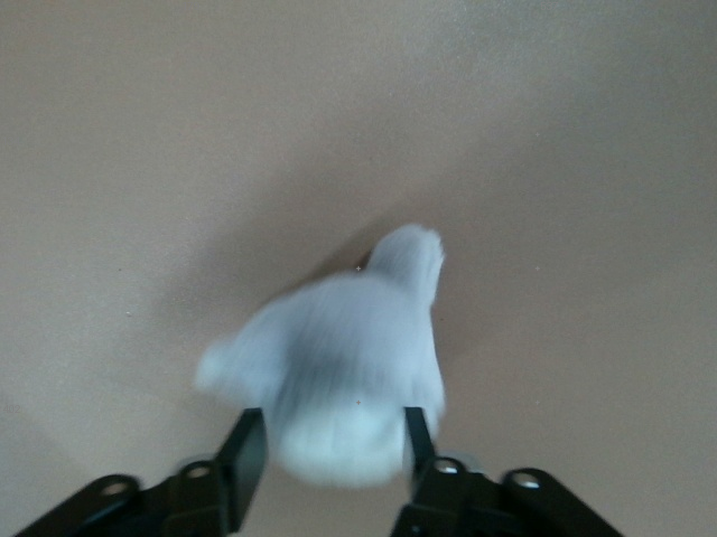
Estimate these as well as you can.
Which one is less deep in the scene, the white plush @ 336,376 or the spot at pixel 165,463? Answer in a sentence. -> It's the white plush @ 336,376.
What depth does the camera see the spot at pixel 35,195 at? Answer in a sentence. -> I'd say 22.0 cm.
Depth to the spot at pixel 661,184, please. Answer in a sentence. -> It's 20.3 cm away.
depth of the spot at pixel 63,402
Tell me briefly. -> Approximately 25.3 cm.
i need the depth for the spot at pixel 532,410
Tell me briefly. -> 23.9 cm, roughly.
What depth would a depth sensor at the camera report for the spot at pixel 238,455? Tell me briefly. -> About 12.5 cm.
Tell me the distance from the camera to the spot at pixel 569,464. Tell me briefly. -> 24.7 cm or so.
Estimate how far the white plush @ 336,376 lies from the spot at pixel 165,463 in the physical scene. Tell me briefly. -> 16.2 cm
